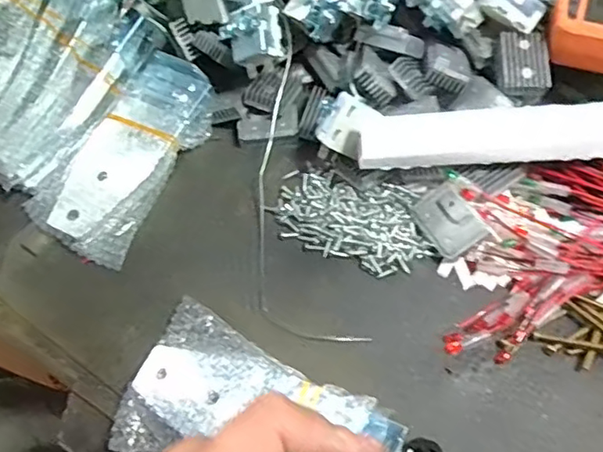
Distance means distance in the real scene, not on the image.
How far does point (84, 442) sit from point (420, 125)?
0.290m

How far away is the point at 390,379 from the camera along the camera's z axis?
0.342 meters

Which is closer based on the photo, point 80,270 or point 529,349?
point 529,349

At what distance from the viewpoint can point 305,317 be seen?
360 millimetres

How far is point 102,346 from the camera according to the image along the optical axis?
1.152ft

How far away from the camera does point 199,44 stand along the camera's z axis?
437mm

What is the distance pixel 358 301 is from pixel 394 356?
0.041 m

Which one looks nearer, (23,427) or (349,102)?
(349,102)

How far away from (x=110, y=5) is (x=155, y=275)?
0.201m

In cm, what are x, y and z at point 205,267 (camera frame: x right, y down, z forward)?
(-6.5, 2.8, 38.1)

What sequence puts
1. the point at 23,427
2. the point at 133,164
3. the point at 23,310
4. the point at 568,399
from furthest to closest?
the point at 23,427, the point at 133,164, the point at 23,310, the point at 568,399

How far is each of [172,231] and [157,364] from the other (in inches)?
3.97

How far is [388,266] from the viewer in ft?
1.225

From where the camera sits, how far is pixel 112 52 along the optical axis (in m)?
0.416

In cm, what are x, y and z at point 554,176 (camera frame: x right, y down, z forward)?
(17.1, -3.4, 39.4)

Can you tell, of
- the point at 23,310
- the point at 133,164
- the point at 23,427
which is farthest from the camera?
the point at 23,427

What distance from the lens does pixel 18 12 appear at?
0.352 metres

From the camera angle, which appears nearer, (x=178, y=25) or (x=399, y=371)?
(x=399, y=371)

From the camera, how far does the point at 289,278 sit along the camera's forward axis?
0.374 metres

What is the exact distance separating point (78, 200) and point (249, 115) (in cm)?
13.9

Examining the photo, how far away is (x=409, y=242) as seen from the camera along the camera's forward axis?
38.0 cm

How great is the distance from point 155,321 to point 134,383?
44 mm

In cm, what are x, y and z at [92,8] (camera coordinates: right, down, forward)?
(-14.7, -15.3, 39.7)
